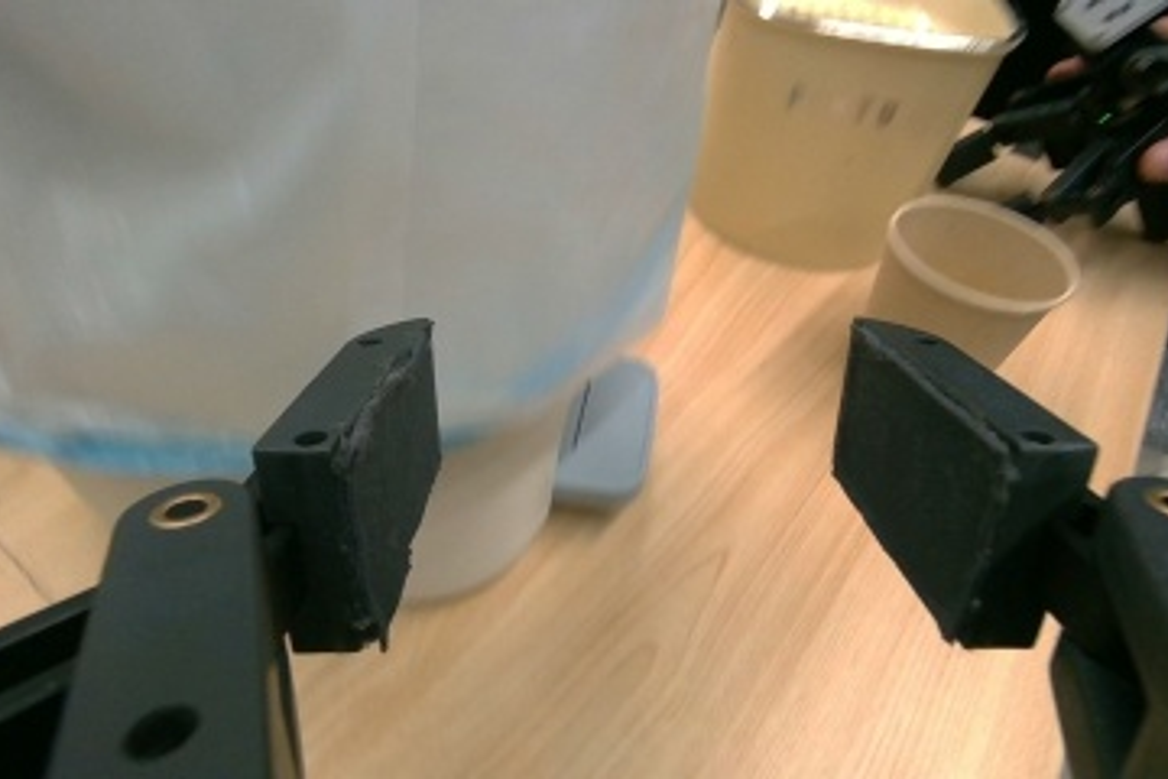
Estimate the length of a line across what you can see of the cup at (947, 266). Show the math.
Real span ≈ 6.3 cm
Opposite edges: (888, 242), (1050, 308)
Span in pixels = √((1050 − 888)² + (308 − 242)²) = 175 px
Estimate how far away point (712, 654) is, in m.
0.24
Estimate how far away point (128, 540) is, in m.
0.07
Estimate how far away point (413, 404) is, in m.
0.10
